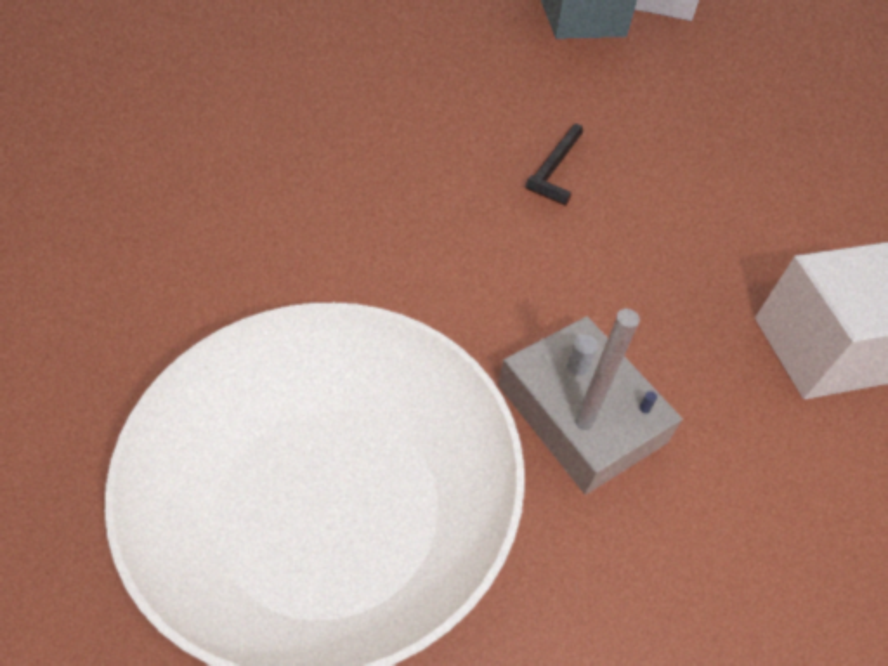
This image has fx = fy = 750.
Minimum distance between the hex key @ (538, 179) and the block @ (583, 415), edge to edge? Approx. 9cm
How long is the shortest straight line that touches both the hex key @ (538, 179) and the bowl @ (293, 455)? Approx. 14cm
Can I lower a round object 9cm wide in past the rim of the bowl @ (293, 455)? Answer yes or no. Yes
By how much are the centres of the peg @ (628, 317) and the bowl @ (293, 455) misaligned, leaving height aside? Approx. 10cm
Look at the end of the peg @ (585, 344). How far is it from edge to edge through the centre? Approx. 1cm
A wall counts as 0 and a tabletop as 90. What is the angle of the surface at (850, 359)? Approx. 0°
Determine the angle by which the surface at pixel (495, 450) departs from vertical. Approx. 28°
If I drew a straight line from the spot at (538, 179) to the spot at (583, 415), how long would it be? Approx. 16cm
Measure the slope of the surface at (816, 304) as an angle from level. Approx. 89°
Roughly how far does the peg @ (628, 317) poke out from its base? Approx. 7cm
